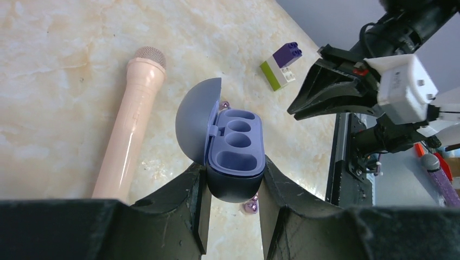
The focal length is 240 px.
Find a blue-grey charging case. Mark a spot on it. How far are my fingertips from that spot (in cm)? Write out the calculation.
Where the fingertips would meet: pixel (233, 160), depth ≈ 14.9 cm
Blue-grey charging case: pixel (219, 136), depth ≈ 12.0 cm
Ahead = object depth − fingertip depth = 12.0 − 14.9 = -2.9 cm
Right of the fingertips ≈ -0.7 cm
Down from the fingertips ≈ -1.6 cm
Distance = √(ahead² + right² + down²) = √((-2.9)² + (-0.7)² + (-1.6)²) = 3.4 cm
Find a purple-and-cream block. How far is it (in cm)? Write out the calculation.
Location: (288, 53)
Edge pixels: (276, 62), (297, 47)
Size in pixels = √((297 − 276)² + (62 − 47)²) = 26 px
True size ≈ 4.7 cm
Distance = focal length × true size / size in pixels = 240 × 4.7 / 26 = 43.4 cm
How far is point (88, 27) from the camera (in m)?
0.306
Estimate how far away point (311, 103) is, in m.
0.323
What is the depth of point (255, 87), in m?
0.461
